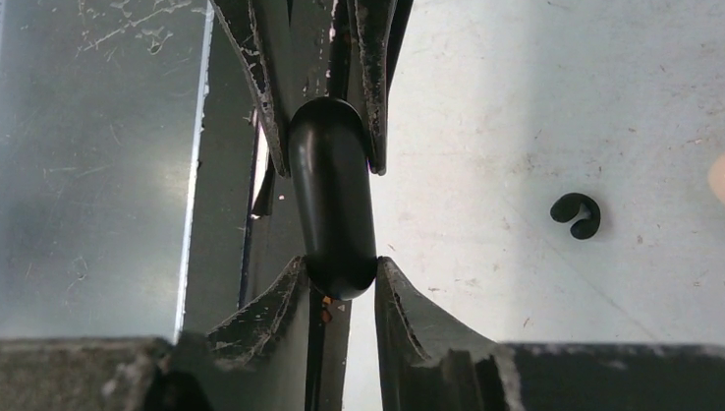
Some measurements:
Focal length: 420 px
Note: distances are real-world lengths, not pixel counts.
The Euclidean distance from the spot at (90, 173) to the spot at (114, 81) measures 4 inches.
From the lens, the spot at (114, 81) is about 16 inches away.
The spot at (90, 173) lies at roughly 16 inches from the camera.
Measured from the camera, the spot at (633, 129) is 9 inches away.
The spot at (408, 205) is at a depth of 11 inches.
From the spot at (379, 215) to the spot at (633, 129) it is 6 inches.
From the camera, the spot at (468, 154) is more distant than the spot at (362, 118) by 6 inches.
